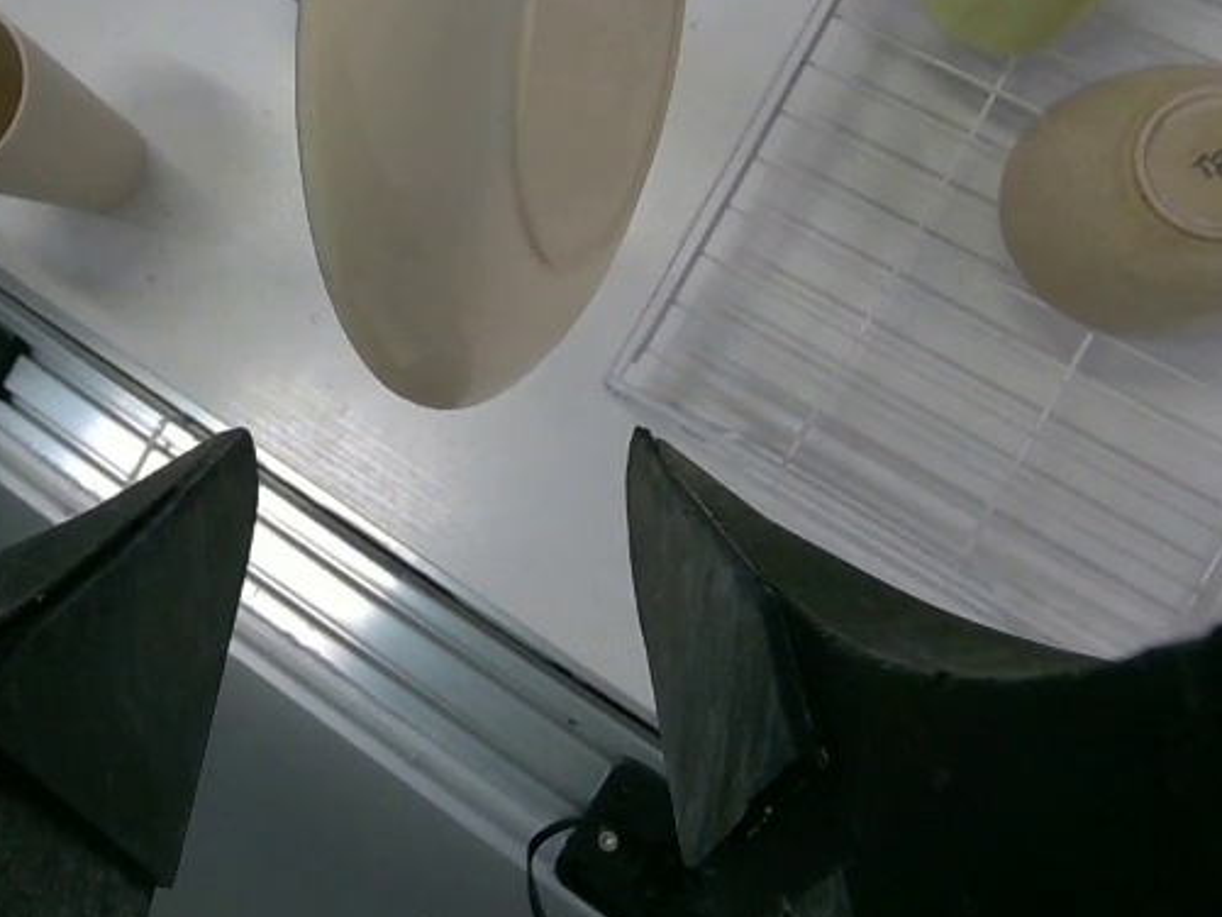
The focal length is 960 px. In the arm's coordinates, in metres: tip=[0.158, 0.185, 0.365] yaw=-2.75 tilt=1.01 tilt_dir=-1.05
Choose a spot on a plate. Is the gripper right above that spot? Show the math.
Plate: pixel (501, 52)
Spot straight below the gripper: (614, 455)
Offset right in the picture ≈ 0.014 m (measured in the arm's xy plane; from this camera angle, the point appears left of the landing spot)
Offset up in the picture ≈ 0.056 m
Picture right, in the arm's axes = (cos(yaw), sin(yaw)) = (cos(-2.75), sin(-2.75)) = (-0.924, -0.382)
Picture up, in the arm's axes = (-sin(yaw), cos(yaw)) = (0.382, -0.924)
Move = offset right × picture right + offset up × picture up = 0.014 × (-0.924, -0.382) + 0.056 × (0.382, -0.924) = (0.008, -0.057) m
Goal = tip + move = (0.158, 0.185) + (0.008, -0.057) = (0.166, 0.128) m
Length of the move = √(0.008² + (-0.057)²) = 0.058 m
Lined up (within 0.02 m)? 0.058 ≥ 0.02, so no
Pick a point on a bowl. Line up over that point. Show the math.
Bowl: pixel (1135, 201)
Spot straight below the gripper: (614, 455)
Offset right in the picture ≈ 0.210 m
Offset up in the picture ≈ 0.096 m
Picture right, in the arm's axes = (cos(yaw), sin(yaw)) = (cos(-2.75), sin(-2.75)) = (-0.924, -0.382)
Picture up, in the arm's axes = (-sin(yaw), cos(yaw)) = (0.382, -0.924)
Move = offset right × picture right + offset up × picture up = 0.210 × (-0.924, -0.382) + 0.096 × (0.382, -0.924) = (-0.157, -0.169) m
Goal = tip + move = (0.158, 0.185) + (-0.157, -0.169) = (0.001, 0.016) m
Length of the move = √((-0.157)² + (-0.169)²) = 0.231 m
Lined up already (within 0.02 m)? 0.231 ≥ 0.02, so no
